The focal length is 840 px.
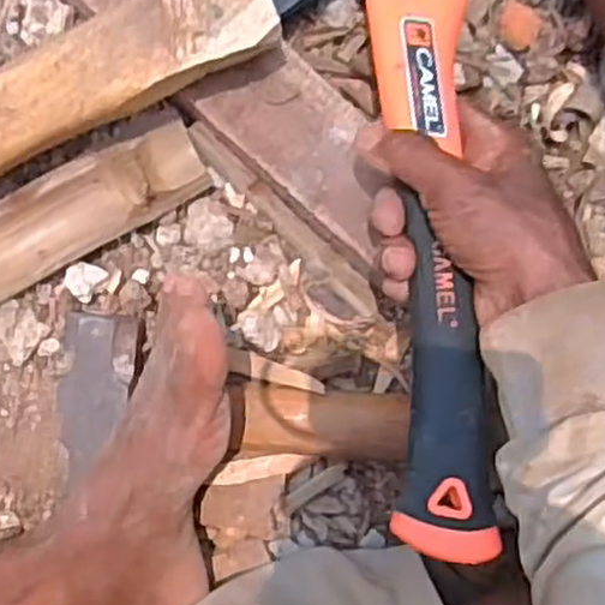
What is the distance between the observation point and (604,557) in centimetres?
33.7

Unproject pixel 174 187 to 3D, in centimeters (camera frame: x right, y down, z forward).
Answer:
(-7.3, -6.3, 48.0)

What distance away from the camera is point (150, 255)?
49.9 cm

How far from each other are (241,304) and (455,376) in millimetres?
151

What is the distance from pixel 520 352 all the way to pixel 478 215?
62 mm

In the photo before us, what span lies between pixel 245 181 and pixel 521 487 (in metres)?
0.230

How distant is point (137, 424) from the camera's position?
412 millimetres

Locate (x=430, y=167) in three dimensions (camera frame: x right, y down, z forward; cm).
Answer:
(5.7, -6.0, 39.7)

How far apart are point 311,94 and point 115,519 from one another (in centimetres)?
24.7

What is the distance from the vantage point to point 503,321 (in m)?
0.378

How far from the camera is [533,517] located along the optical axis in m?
0.365

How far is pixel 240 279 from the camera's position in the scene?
1.636ft

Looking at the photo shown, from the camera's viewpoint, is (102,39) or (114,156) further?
(114,156)

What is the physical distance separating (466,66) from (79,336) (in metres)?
0.263

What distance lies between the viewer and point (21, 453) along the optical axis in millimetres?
517

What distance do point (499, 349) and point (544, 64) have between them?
194mm

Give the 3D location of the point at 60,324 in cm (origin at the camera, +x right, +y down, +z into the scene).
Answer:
(-14.5, 1.4, 49.3)

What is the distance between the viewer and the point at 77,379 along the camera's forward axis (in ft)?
1.545

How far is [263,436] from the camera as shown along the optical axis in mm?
477
